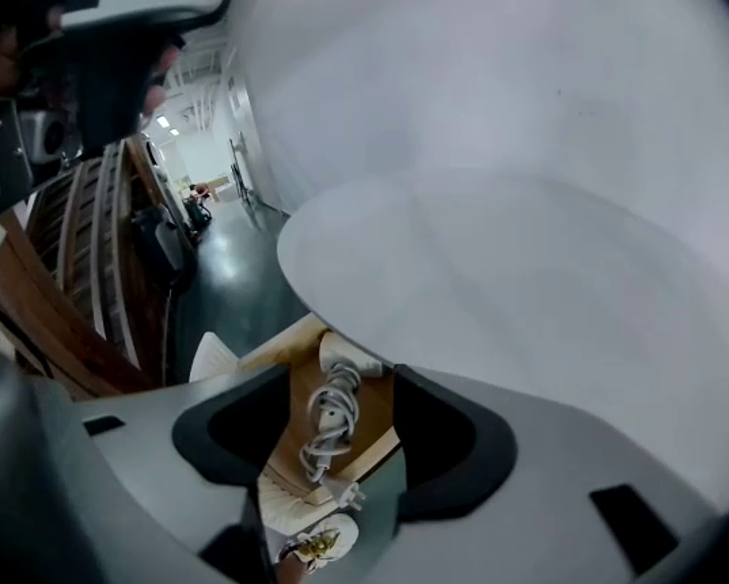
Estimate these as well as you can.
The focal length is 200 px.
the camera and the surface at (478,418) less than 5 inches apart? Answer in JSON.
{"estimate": true}
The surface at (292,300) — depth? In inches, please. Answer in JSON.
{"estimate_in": 50.7}
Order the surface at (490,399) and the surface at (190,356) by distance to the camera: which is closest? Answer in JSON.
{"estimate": "surface at (490,399)"}
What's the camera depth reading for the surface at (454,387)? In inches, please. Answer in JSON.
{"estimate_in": 2.7}
